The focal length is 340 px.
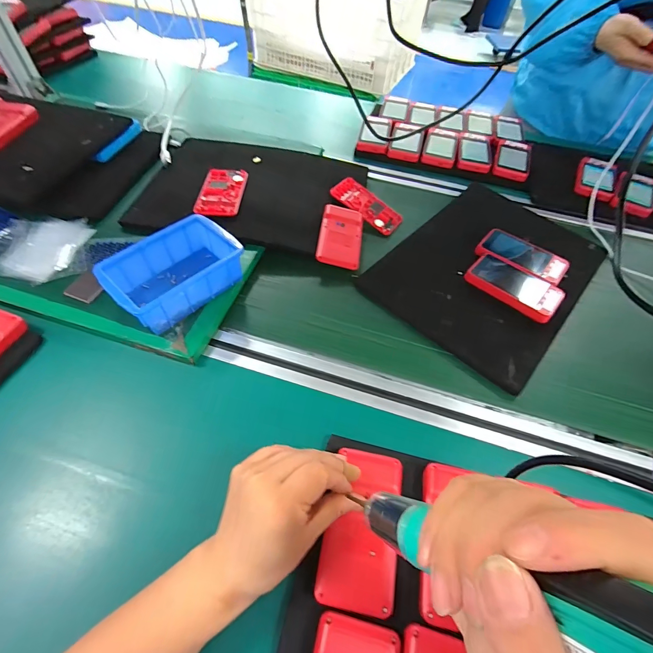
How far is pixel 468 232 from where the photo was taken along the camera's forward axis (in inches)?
22.34

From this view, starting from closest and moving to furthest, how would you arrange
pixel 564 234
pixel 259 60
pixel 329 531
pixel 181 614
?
pixel 181 614, pixel 329 531, pixel 564 234, pixel 259 60

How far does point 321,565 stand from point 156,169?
25.01 inches

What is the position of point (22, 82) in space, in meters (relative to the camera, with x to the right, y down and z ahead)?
(-0.640, -0.514, 0.727)

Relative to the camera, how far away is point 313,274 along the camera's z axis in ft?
1.669

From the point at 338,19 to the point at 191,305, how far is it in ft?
5.154

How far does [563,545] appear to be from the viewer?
0.327 ft

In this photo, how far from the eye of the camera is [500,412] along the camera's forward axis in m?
0.393

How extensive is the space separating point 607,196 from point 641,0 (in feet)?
1.262

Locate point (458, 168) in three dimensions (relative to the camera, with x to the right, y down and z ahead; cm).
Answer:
(26.4, -31.5, 68.9)

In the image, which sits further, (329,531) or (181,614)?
(329,531)

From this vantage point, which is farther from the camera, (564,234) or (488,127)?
(488,127)

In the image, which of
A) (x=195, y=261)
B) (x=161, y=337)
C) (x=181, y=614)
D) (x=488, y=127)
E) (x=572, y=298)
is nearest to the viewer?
(x=181, y=614)

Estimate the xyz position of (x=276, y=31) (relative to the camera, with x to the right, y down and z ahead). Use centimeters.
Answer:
(-22.0, -130.5, 152.6)

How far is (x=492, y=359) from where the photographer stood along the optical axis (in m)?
0.428

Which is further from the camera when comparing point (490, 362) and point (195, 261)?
point (195, 261)

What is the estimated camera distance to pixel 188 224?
0.450 metres

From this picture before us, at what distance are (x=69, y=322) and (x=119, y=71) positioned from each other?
1000 millimetres

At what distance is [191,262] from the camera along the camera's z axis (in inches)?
18.46

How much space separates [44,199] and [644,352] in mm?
989

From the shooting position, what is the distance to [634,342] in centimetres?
60.9

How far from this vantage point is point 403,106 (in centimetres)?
81.2

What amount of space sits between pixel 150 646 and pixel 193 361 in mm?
244
